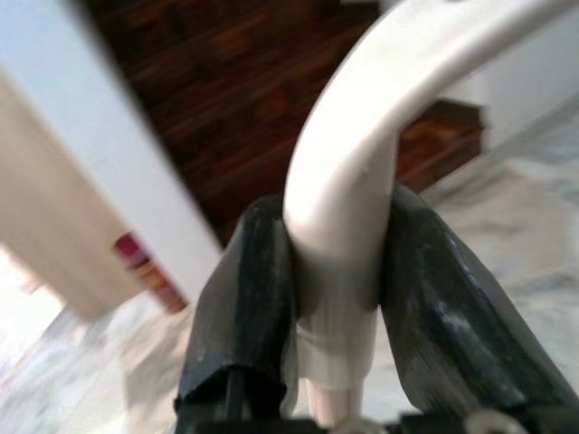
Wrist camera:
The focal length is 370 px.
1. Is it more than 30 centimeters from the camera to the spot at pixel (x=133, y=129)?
Yes.
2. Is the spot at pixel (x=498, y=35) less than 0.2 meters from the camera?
Yes.
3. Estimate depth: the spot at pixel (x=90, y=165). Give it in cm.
About 76.6 centimeters.
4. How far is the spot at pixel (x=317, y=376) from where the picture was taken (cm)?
The depth is 10.1 centimeters.
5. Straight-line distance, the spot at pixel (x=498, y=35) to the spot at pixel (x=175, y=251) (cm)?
Just about 87.5 centimeters.
